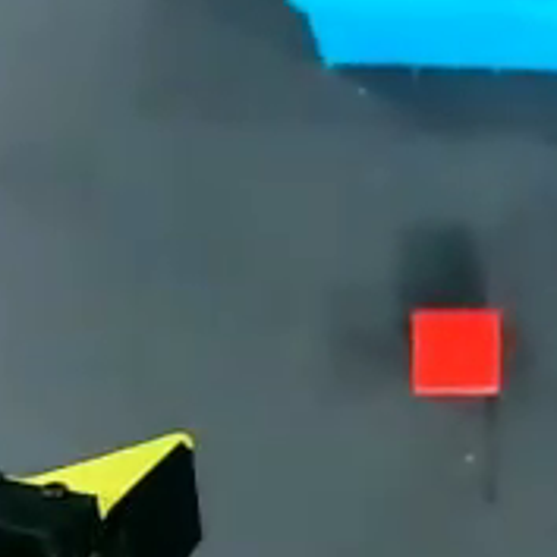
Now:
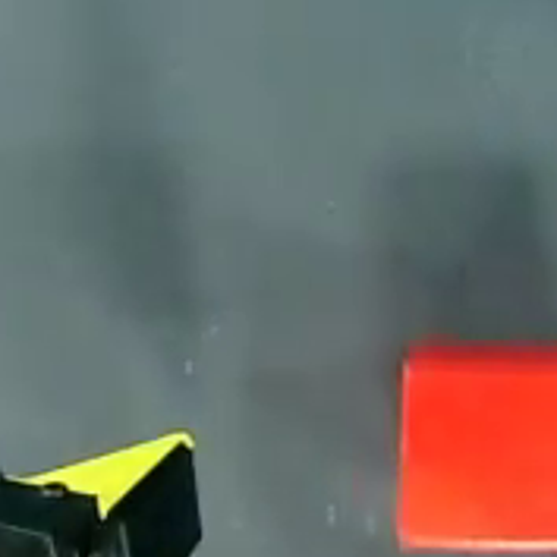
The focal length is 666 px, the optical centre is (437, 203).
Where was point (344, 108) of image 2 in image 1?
[370, 199]
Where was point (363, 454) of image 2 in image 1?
[384, 367]
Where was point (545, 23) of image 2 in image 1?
[467, 153]
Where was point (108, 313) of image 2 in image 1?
[251, 303]
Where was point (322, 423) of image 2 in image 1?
[364, 352]
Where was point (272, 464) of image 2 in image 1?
[338, 375]
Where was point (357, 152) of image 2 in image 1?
[377, 220]
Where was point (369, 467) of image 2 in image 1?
[387, 373]
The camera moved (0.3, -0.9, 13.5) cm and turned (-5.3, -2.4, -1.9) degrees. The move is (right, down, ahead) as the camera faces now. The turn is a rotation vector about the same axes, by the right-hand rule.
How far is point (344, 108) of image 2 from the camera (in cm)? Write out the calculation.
In image 1: (370, 199)
Lens distortion: small
Corrected for the turn = (370, 199) rotated by (5.3, 2.4, 1.9) degrees = (399, 136)
Parallax in x = 399 - 344 = 55 px
Pixels from centre = 399 - 437 = -38 px
Depth = (focal length * move right - pixels from centre * move ahead) / parallax = (666 * 0.3 - (-38) * 13.5) / 55 = (199.8 - (-513)) / 55 = 712.8 / 55 = 13.0 cm
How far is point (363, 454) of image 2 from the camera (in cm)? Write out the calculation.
In image 1: (384, 367)
Lens distortion: too large to triangulate
Estimated depth: about 11.8 cm
